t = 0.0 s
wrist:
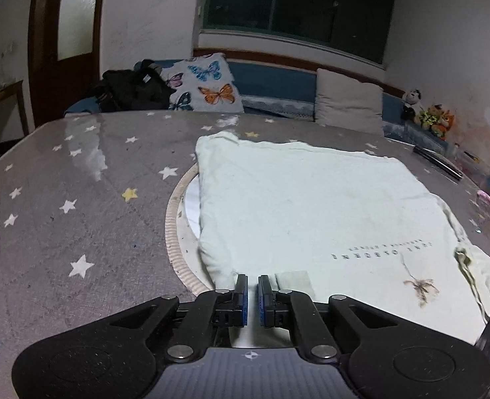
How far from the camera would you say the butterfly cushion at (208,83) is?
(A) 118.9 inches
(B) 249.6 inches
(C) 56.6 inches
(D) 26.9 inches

C

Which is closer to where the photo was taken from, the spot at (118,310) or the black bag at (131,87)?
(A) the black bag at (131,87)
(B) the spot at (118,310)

B

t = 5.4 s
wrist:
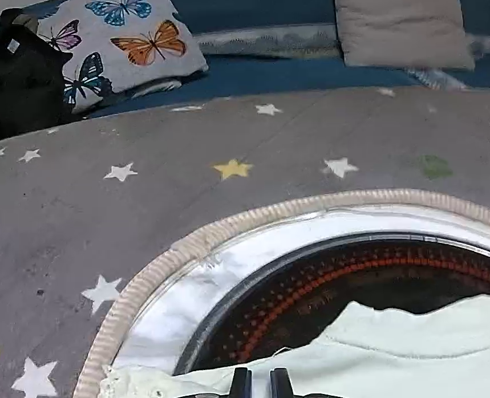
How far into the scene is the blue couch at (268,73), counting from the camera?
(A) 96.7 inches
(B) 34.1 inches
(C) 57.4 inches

C

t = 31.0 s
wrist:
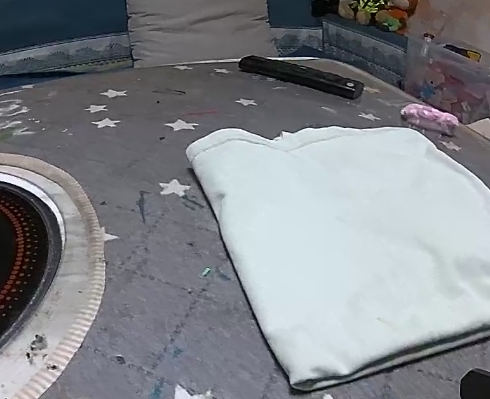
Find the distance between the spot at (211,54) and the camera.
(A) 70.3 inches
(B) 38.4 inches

A

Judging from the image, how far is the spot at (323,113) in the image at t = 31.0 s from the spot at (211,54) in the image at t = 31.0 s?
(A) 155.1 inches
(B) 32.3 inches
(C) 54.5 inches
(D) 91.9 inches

C

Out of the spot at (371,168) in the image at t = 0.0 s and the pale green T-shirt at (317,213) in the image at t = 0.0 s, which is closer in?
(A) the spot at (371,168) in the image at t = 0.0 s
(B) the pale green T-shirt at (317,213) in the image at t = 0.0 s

B

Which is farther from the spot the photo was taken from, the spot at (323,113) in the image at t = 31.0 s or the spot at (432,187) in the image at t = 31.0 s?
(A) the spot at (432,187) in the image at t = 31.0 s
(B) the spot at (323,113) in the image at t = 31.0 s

B

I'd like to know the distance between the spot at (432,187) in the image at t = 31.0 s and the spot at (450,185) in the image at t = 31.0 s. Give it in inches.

0.6 inches

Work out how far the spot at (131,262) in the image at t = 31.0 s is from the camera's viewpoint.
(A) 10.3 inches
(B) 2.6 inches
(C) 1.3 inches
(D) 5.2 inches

A

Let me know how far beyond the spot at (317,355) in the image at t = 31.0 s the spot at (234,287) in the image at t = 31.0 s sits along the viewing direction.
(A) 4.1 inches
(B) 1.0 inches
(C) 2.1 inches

C

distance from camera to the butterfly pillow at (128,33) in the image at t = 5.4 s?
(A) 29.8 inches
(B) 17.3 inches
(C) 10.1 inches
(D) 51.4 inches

D

